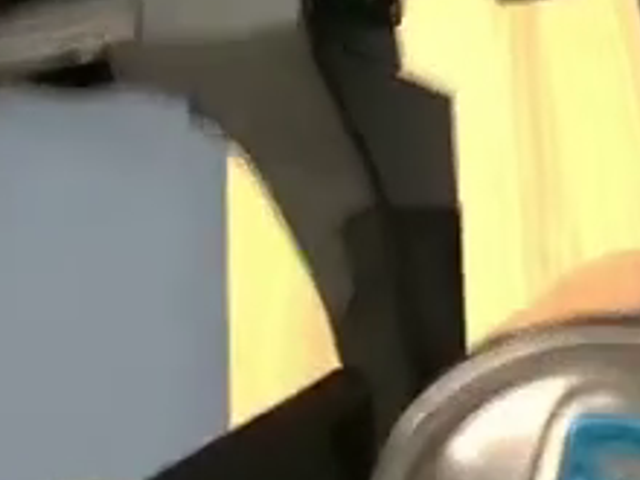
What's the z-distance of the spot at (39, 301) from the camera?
about 52.6 cm
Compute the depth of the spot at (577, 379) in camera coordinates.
about 8.8 cm
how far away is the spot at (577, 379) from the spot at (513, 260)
about 26.9 cm
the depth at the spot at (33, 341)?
about 51.7 cm
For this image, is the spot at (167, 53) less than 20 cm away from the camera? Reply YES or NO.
YES
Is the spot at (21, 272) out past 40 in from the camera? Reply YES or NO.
NO
